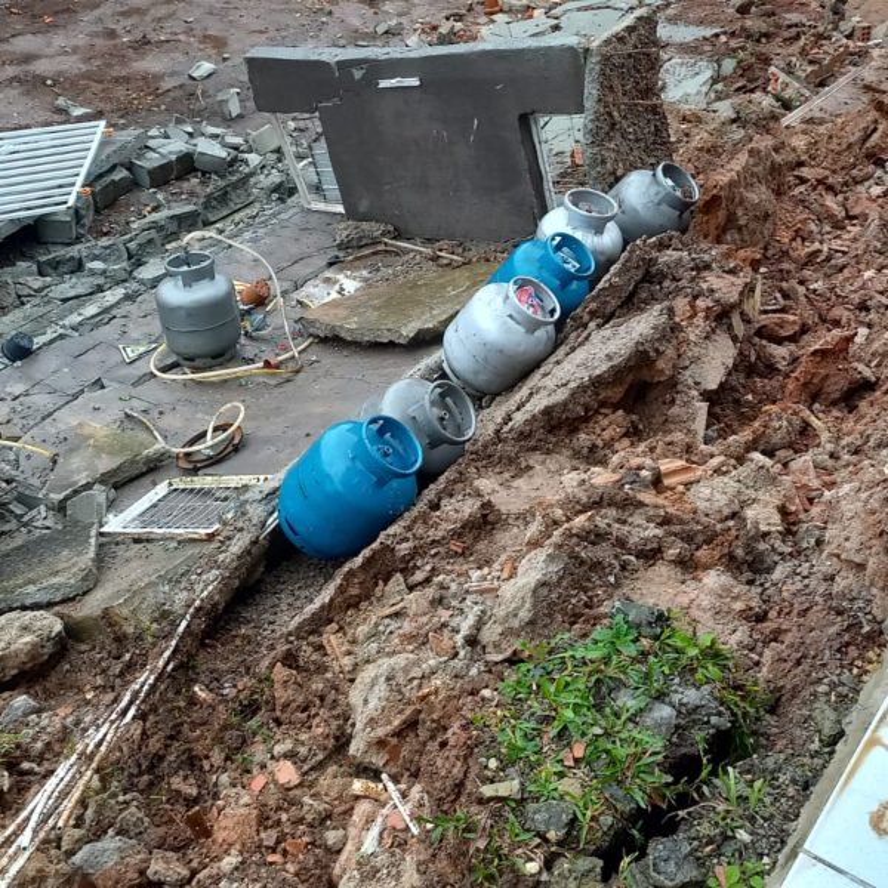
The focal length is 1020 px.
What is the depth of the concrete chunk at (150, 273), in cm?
1010.9
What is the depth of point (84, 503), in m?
6.27
